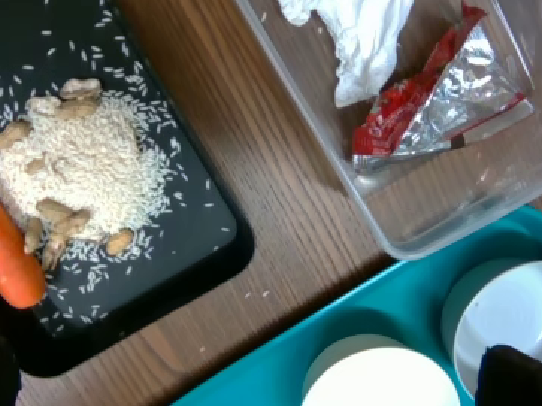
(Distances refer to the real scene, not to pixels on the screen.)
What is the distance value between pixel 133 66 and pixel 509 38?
0.266 meters

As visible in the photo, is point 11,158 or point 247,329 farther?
point 247,329

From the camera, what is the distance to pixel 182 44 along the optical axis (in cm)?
32.8

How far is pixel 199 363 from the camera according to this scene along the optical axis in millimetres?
380

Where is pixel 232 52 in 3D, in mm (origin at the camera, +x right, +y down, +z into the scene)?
(-27, -104, 333)

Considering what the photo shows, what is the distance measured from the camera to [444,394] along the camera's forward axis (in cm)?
36.0

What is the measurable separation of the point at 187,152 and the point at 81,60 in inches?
3.71

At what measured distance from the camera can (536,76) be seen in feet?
1.161

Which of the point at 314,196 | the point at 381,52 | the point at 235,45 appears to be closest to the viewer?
the point at 381,52

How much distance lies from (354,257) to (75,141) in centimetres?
22.0

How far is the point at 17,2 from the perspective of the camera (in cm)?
30.6

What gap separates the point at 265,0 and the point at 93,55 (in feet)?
0.401

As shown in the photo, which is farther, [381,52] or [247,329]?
[247,329]

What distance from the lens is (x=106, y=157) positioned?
0.324 meters

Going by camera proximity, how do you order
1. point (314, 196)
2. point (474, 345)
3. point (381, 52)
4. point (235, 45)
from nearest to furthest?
point (381, 52) < point (235, 45) < point (314, 196) < point (474, 345)

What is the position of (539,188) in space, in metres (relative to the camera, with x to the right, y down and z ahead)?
(0.149, -0.008, 0.275)

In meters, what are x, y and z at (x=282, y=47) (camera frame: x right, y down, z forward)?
(0.008, -0.108, 0.335)

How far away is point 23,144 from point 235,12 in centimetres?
17.0

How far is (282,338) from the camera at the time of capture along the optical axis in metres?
0.371

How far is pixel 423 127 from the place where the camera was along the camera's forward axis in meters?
0.315

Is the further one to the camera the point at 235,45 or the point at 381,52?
the point at 235,45

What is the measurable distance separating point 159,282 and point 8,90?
0.558 feet

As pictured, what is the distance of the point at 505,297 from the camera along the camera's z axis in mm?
389
